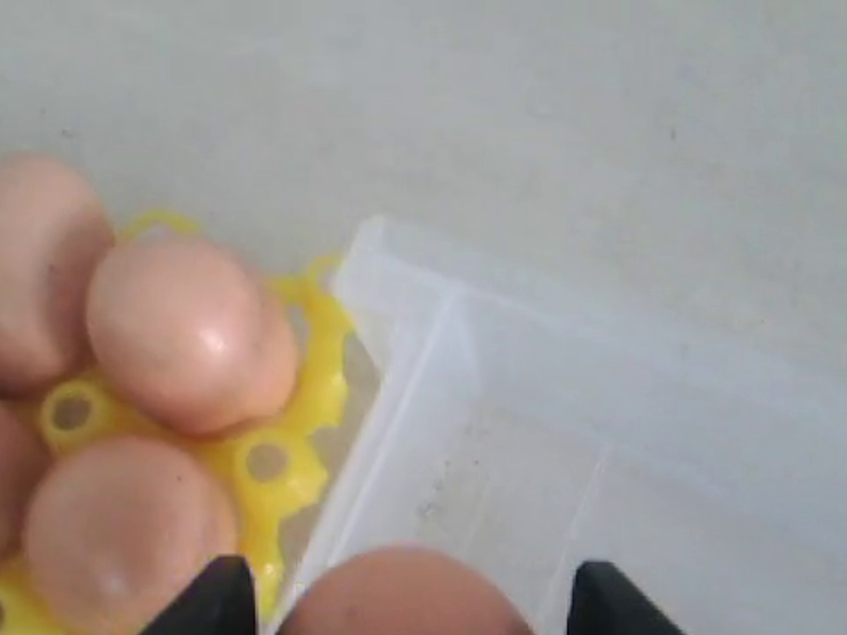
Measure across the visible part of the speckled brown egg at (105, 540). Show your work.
Actual size ≈ 4.0 cm
Edge pixels: (42, 595), (199, 462)
Size in pixels = √((199 − 42)² + (595 − 462)²) = 206 px
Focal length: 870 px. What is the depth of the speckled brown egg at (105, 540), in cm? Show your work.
Distance = focal length × actual size / size in pixels = 870 × 4.0 / 206 = 16.9 cm
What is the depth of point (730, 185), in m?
0.250
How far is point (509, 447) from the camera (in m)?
0.232
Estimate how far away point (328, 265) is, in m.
0.217
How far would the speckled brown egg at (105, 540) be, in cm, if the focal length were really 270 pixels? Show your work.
Distance = focal length × actual size / size in pixels = 270 × 4.0 / 206 = 5.2 cm
